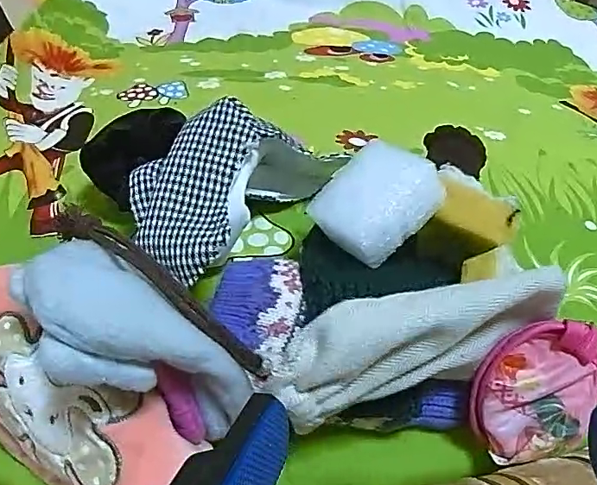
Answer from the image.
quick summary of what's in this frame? A jumble of cloths, knitted items, a white foam-like block and a pink round-ended item lies on a green cartoon-print surface.
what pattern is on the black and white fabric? It has a small checked pattern.
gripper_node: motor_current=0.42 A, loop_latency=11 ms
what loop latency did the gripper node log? The logged loop latency is 11 ms.
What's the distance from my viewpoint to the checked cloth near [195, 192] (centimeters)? 26.3
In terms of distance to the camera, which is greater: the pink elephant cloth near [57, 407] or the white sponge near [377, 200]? white sponge
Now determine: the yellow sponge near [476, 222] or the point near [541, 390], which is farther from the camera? yellow sponge
